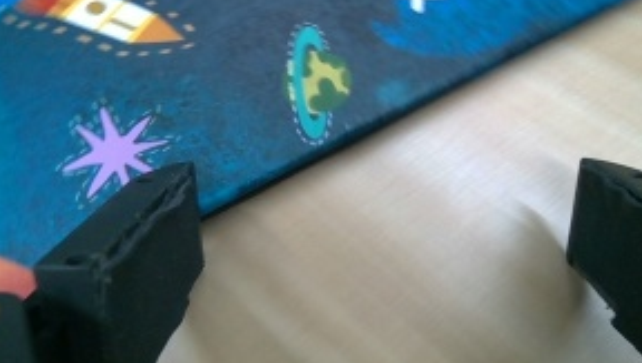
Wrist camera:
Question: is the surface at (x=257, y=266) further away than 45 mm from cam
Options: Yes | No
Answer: Yes

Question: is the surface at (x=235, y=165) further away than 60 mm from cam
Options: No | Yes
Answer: Yes

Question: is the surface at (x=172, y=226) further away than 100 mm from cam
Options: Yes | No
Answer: No

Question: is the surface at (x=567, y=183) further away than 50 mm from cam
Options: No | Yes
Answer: Yes

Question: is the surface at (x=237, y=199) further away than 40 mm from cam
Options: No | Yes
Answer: Yes

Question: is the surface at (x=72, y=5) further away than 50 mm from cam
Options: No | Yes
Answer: Yes

